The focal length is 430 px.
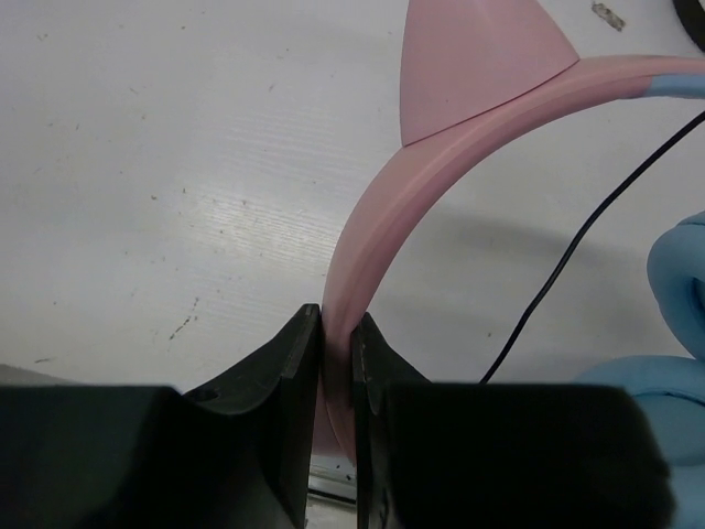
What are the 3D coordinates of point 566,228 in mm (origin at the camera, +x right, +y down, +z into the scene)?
(167, -31, 336)

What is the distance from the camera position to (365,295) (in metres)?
0.119

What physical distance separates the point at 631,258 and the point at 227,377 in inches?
13.62

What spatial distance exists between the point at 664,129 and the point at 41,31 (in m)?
0.517

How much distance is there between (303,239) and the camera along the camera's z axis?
344 mm

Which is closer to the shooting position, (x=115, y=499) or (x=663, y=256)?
(x=115, y=499)

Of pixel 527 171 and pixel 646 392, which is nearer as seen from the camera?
pixel 646 392

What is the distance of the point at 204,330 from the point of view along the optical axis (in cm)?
34.4

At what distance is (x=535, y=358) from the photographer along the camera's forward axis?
332mm

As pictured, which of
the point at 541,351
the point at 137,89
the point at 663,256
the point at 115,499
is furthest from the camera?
the point at 137,89

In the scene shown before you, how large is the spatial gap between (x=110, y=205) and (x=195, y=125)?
3.77 inches

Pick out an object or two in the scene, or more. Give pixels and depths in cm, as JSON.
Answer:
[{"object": "pink headband", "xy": [380, 209], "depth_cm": 11.2}, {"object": "pink cat ear", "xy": [468, 60], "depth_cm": 11.0}]

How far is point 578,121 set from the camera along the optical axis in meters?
0.340

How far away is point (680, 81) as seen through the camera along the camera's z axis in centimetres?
10.5

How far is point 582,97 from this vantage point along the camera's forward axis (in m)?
0.104

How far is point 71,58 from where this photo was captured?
0.359m

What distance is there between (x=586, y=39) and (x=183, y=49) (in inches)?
12.92

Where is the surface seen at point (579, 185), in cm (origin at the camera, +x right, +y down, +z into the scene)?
(17.9, -6.5, 33.7)
